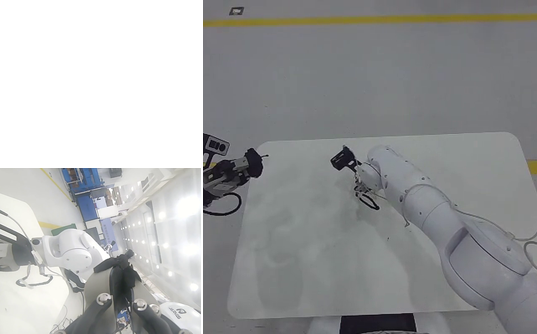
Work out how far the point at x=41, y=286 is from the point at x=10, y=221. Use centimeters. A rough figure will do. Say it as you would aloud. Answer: thirty centimetres
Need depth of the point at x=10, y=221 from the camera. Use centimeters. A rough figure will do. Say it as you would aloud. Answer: sixty-four centimetres
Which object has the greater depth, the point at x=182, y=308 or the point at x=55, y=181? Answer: the point at x=55, y=181
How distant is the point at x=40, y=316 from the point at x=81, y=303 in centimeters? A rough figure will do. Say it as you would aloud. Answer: two hundred ninety centimetres
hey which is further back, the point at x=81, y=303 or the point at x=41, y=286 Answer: the point at x=81, y=303
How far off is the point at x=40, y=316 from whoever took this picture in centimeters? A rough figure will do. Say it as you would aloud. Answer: fifty-six centimetres
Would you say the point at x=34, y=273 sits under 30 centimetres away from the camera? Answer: no
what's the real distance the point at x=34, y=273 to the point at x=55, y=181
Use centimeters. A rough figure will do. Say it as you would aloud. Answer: four hundred forty-four centimetres
